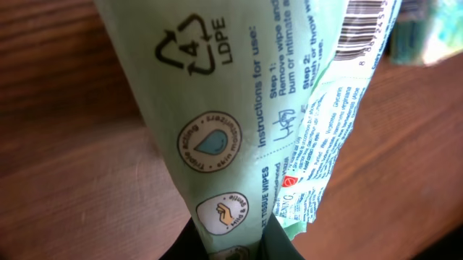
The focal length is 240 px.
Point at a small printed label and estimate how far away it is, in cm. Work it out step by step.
Pixel: (222, 210)
Opposite edges: (202, 223), (247, 201)
Span in pixels = √((247 − 202)² + (223 − 201)²) = 50 px
Real span ≈ 1.3 cm
Distance = focal length × real span / span in pixels = 240 × 1.3 / 50 = 6.2 cm
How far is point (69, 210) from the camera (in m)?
0.119
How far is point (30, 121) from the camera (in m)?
0.100
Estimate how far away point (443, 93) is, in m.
0.199
